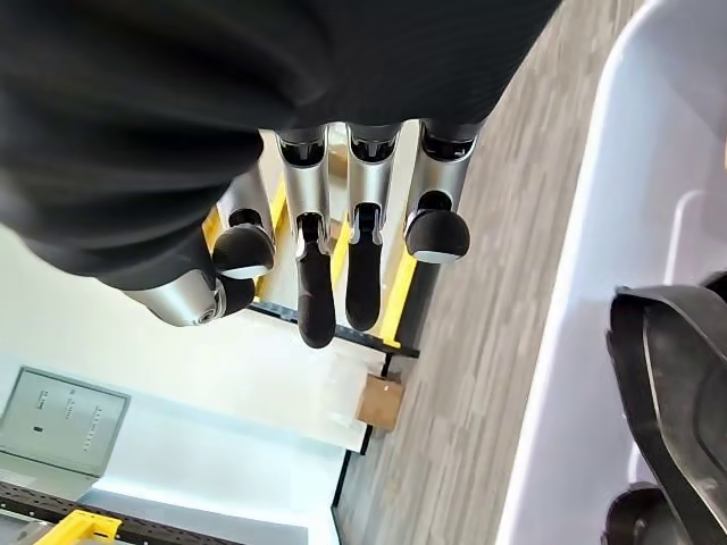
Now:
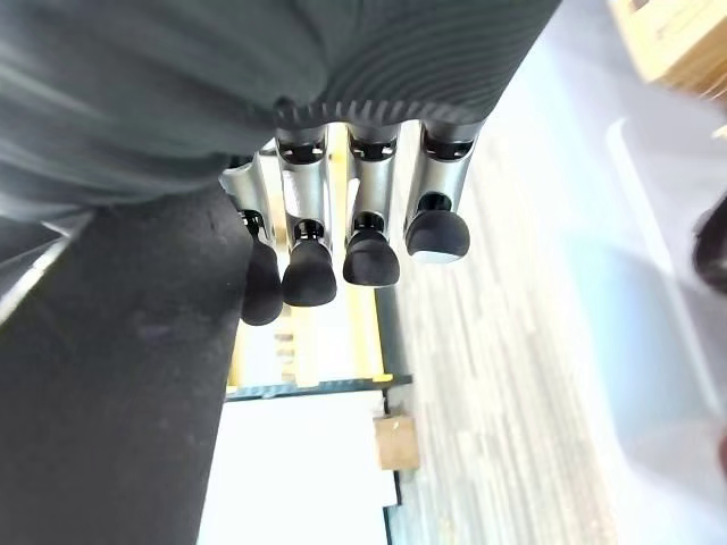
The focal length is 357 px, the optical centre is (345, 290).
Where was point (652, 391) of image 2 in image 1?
[590, 424]
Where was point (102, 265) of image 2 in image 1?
on the gripper
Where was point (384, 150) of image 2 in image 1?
on the gripper
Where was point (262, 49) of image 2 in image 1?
on the gripper
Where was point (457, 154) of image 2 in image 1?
on the gripper
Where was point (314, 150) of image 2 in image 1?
on the gripper
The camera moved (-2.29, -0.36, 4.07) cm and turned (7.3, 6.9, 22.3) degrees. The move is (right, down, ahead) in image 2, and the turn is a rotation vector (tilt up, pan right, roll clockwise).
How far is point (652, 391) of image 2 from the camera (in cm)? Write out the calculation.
Match in image 1: (590, 424)
Lens distortion: small
With the camera's turn undone = (590, 424) rotated by (-7.3, -6.9, -22.3) degrees = (578, 371)
Shift in x = 578 - 652 = -74 px
Pixels from centre = 578 - 345 = 233 px
Depth = (focal length * move right - pixels from centre * move ahead) / shift = (357 * (-2.29) - 233 * 4.07) / (-74) = (-817.53 - 948.31) / (-74) = -1765.84 / (-74) = 23.9 cm
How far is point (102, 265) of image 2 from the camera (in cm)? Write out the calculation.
Match in image 1: it moves with the camera, so can't triangulate
Depth by eye: about 5.7 cm
